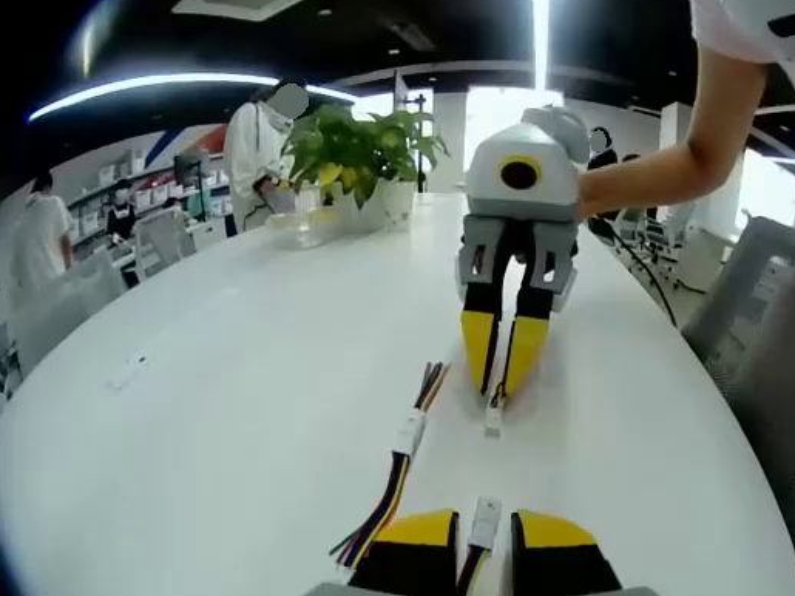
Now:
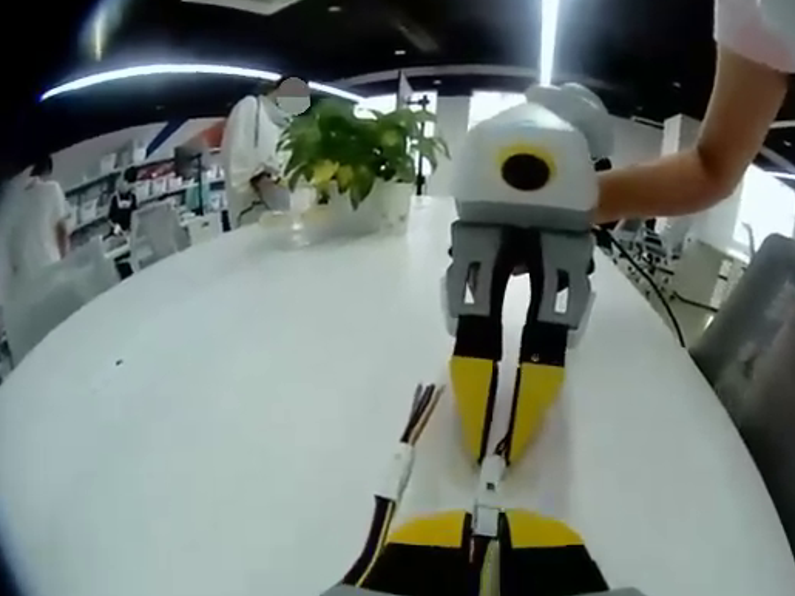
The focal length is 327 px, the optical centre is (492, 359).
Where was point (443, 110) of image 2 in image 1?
[440, 107]
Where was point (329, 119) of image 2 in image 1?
[330, 124]
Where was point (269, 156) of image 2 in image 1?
[271, 160]
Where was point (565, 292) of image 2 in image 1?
[553, 269]
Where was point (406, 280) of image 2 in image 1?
[412, 273]
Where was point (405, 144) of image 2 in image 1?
[404, 145]
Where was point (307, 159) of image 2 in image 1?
[311, 163]
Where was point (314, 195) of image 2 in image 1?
[318, 197]
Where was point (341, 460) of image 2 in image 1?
[360, 429]
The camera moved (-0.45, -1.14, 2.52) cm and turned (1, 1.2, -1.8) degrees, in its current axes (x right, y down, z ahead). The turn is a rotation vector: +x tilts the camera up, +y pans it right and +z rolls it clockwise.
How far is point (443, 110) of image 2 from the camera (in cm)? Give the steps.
In image 1: (440, 107)
Lens distortion: too large to triangulate
Depth by eye ≈ 421.2 cm
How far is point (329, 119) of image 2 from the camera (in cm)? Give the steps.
In image 1: (330, 124)
Lens distortion: too large to triangulate
Depth by eye ≈ 45.4 cm
